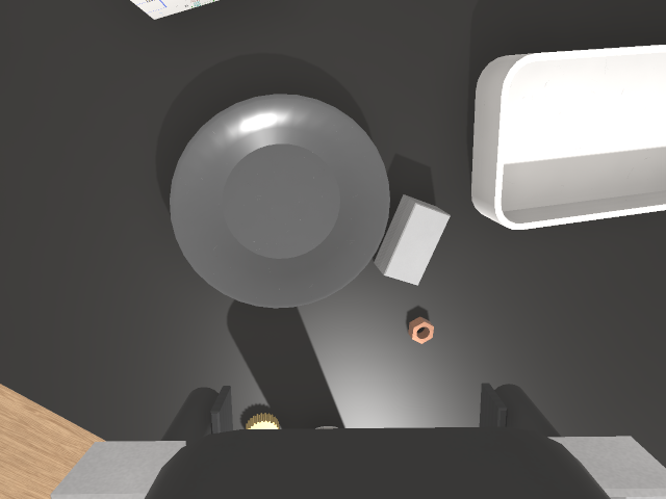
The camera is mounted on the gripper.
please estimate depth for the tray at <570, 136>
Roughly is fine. Depth: 38 centimeters.
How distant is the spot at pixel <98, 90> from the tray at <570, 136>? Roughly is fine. Around 36 centimeters, point to point.
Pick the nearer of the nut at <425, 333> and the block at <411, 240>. The block, by the look of it.
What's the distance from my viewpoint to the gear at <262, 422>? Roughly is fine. 41 centimeters, roughly.
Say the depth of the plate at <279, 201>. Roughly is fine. Approximately 35 centimeters.
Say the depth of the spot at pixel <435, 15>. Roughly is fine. The camera is 33 centimeters from the spot at pixel <435, 15>.
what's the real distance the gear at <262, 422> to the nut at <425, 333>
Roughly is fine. My estimate is 16 centimeters.
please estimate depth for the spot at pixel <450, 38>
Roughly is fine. I'd say 34 centimeters.
